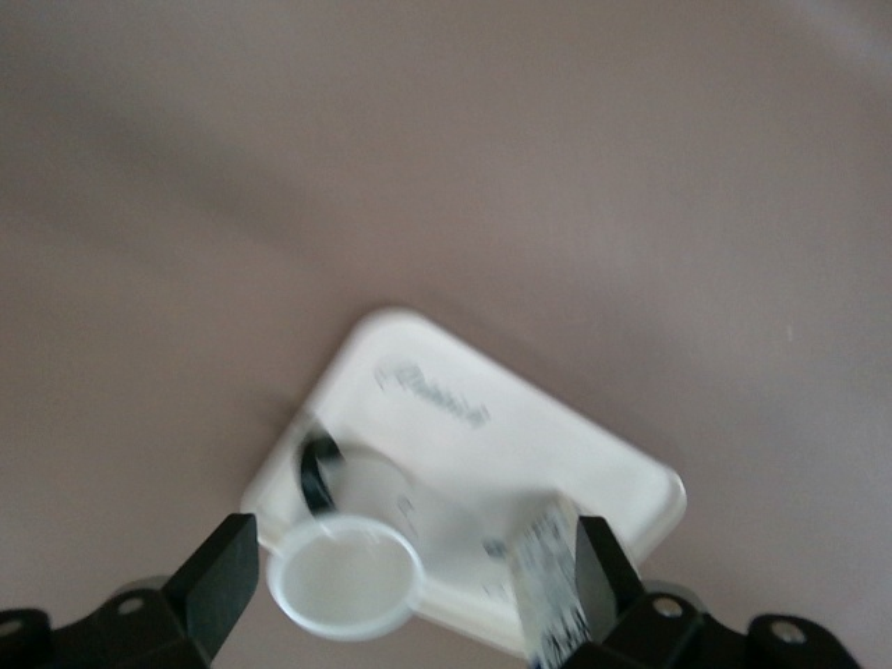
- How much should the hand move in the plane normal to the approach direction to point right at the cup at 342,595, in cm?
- The sideways and vertical offset from the gripper's axis to the cup at 342,595 is 6.2 centimeters left and 12.4 centimeters down.
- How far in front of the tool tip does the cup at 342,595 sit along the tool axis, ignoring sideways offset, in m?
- The remaining forward travel before the fingers are even with the cup at 342,595 is 0.183 meters.
